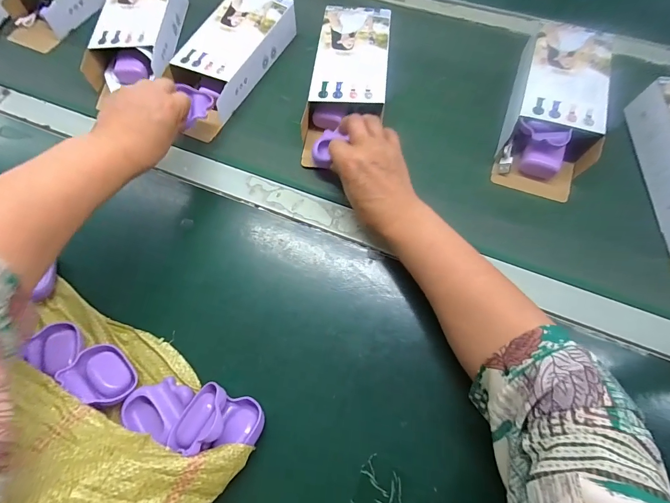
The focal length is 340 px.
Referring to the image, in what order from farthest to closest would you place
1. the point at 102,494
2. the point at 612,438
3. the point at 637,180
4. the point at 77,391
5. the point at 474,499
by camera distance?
the point at 637,180 → the point at 77,391 → the point at 474,499 → the point at 102,494 → the point at 612,438

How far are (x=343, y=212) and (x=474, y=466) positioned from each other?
28.7 centimetres

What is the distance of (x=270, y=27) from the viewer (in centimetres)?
47.9

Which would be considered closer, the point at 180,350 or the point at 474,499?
the point at 474,499

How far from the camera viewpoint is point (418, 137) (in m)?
0.48

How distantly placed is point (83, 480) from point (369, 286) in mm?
288

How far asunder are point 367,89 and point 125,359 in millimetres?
412

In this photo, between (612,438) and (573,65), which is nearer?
(612,438)

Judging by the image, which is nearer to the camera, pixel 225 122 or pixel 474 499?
pixel 474 499

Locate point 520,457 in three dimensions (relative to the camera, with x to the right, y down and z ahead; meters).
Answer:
(0.139, 0.154, 0.253)

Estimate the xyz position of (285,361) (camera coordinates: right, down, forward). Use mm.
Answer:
(-53, 119, 366)

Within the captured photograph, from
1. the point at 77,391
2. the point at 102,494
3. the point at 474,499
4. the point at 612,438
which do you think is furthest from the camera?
the point at 77,391

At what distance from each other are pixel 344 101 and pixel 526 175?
0.807 ft

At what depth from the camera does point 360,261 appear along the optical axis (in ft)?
1.28

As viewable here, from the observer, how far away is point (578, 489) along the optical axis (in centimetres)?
20.5

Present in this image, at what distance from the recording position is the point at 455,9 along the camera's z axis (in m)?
0.54

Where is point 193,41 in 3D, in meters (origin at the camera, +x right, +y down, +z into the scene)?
(-0.198, -0.294, 0.474)

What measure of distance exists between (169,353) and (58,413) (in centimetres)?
9.7

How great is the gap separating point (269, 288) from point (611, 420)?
31.8cm

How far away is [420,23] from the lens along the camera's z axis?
53.8 centimetres

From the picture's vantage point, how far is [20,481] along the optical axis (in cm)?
24.6

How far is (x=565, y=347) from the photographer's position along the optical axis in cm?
26.5

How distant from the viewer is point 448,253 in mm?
320
